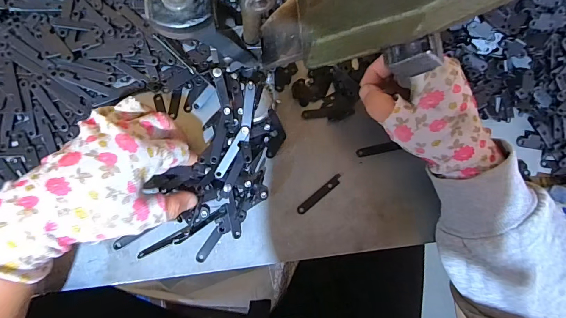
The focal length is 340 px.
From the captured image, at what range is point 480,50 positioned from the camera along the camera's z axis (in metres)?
0.349

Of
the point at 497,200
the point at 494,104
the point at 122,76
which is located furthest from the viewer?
the point at 494,104

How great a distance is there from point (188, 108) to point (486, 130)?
26.5 centimetres

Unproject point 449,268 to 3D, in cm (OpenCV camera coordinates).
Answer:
(15.4, 10.2, 31.5)

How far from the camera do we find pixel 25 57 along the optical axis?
1.022ft

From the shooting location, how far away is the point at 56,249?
216 millimetres

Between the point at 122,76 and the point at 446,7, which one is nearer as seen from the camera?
the point at 446,7

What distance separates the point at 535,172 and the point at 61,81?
47.8 centimetres

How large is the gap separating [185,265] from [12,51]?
252 millimetres

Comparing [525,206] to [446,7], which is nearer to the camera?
[446,7]

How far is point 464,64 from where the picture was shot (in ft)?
1.146

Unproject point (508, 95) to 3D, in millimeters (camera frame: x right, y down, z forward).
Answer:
(239, -68, 360)

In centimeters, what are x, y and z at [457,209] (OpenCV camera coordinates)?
(15.1, 4.4, 29.4)

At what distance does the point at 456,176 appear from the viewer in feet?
0.929

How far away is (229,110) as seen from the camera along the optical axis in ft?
1.000

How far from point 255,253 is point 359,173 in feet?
0.419

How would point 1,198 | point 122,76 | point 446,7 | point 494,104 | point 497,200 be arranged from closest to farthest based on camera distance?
point 446,7
point 1,198
point 497,200
point 122,76
point 494,104

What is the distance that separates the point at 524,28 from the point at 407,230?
0.242 m

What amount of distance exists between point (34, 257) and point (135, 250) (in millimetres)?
98

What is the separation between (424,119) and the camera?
267 mm

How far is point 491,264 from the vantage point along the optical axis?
0.277 metres

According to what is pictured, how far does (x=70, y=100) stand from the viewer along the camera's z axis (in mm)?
315

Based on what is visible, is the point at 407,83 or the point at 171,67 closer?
the point at 407,83
